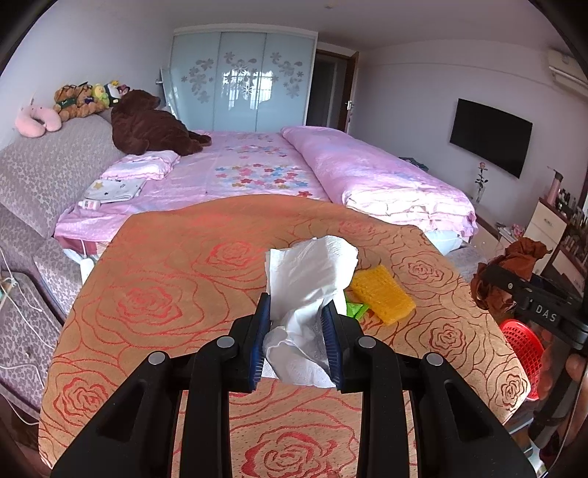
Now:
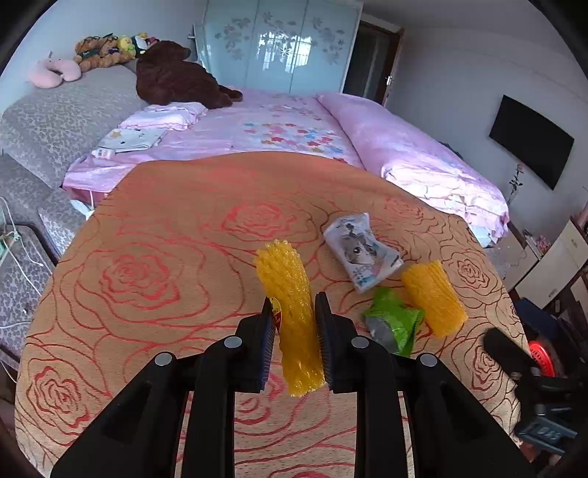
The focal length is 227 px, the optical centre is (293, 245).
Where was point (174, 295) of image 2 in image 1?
[177, 313]
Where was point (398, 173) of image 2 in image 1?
[358, 197]
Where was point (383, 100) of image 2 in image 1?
[345, 126]
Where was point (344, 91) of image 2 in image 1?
[307, 122]
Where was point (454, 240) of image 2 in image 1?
[406, 246]
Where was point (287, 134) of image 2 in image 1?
[255, 175]
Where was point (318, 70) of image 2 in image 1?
[281, 104]
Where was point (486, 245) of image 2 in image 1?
[459, 245]
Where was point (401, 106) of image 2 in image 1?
[363, 128]
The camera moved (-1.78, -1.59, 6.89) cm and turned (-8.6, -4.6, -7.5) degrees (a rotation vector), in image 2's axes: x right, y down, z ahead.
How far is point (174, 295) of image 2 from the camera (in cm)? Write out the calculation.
Same point in image 1: (177, 313)
Lens distortion: too large to triangulate
Estimated depth ≈ 15.8 cm
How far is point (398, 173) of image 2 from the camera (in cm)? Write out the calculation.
Same point in image 1: (358, 197)
Lens distortion: too large to triangulate
Estimated depth ≈ 59.4 cm
